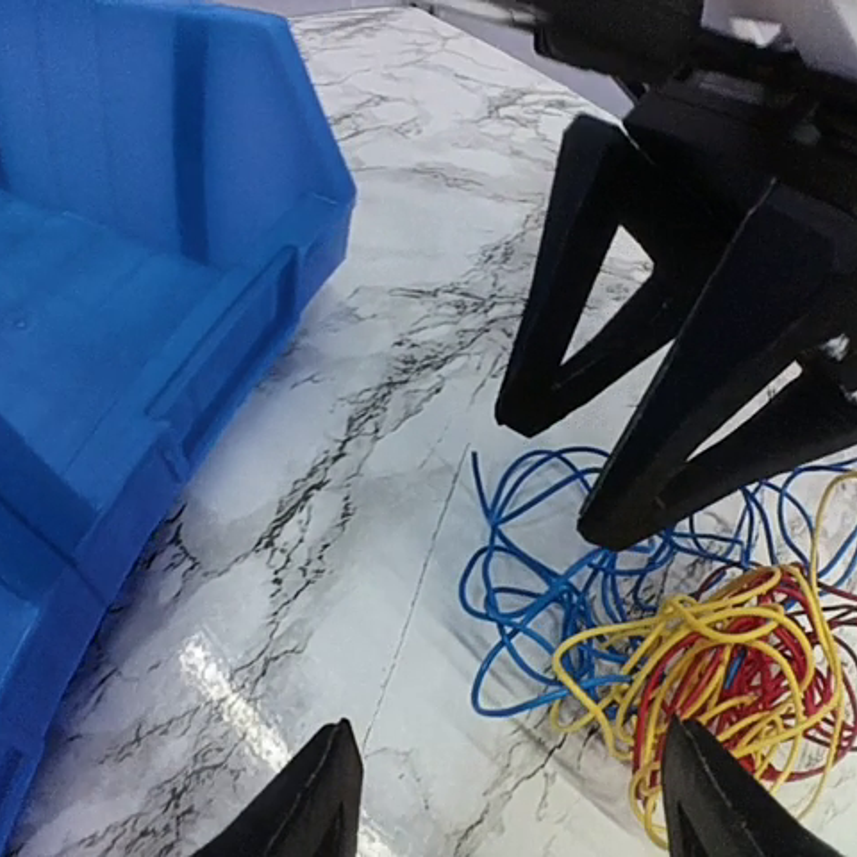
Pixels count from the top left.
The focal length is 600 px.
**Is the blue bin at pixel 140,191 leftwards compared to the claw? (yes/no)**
Yes

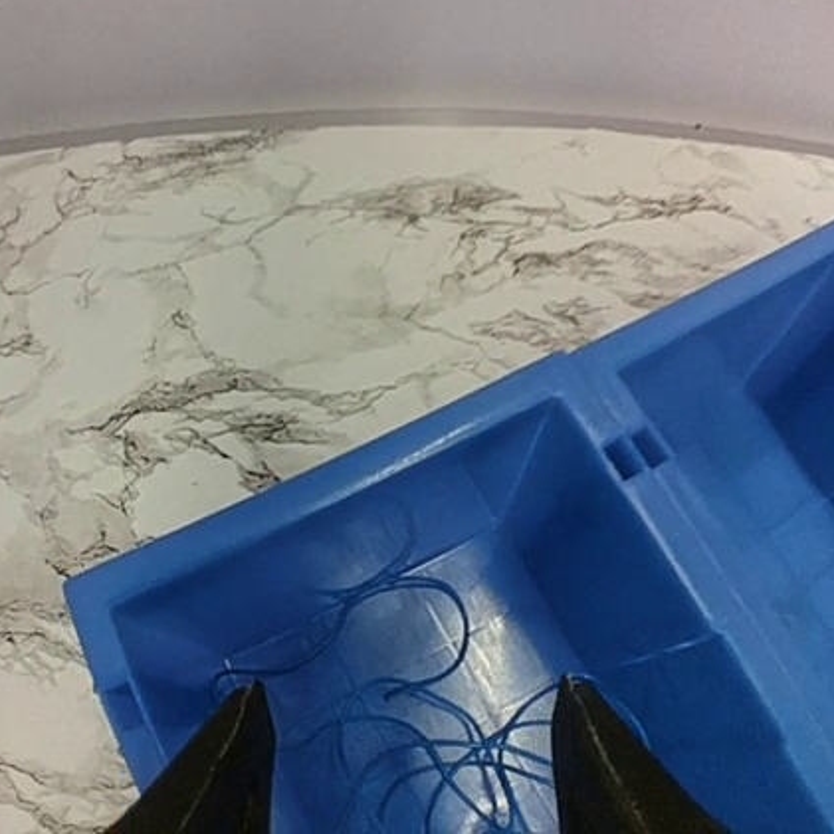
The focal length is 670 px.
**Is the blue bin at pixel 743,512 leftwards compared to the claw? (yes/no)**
No

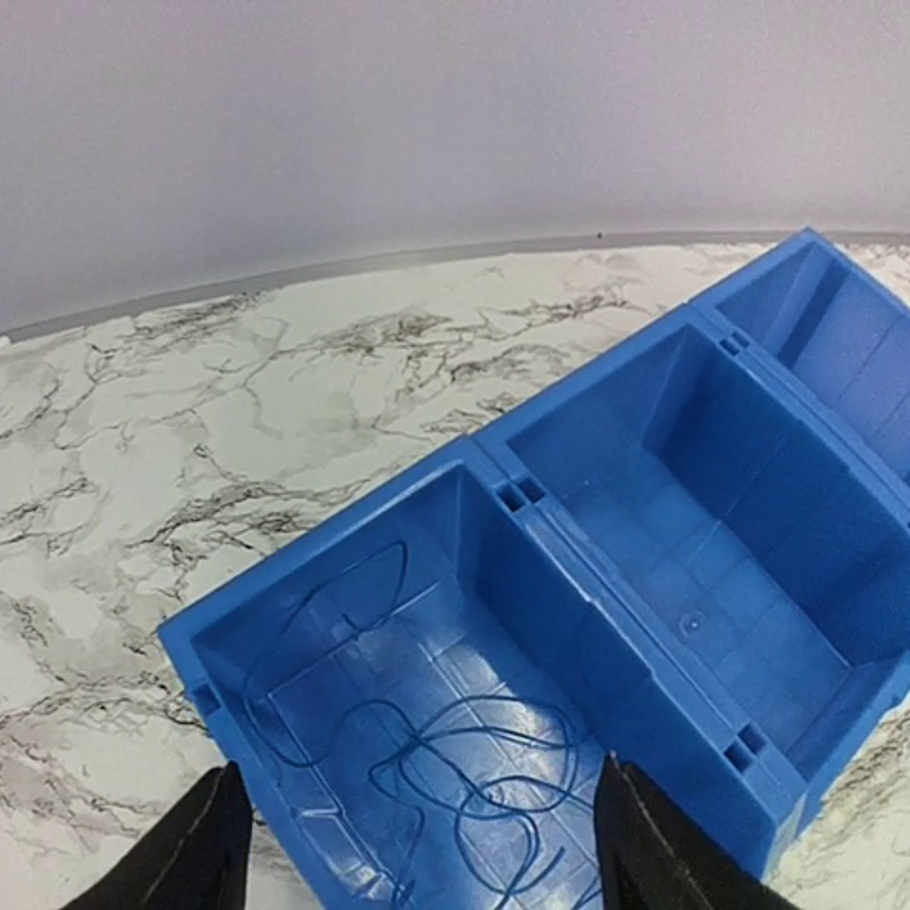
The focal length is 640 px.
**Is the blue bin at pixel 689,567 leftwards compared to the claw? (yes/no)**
No

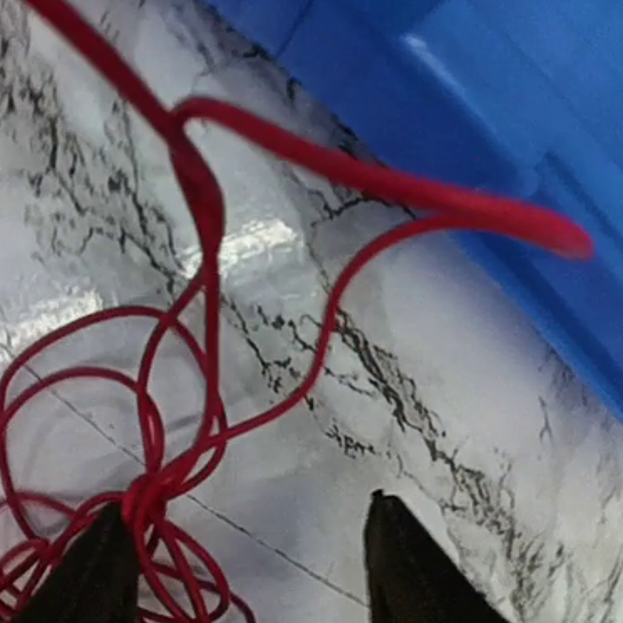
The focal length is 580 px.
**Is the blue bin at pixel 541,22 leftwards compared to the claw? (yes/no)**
No

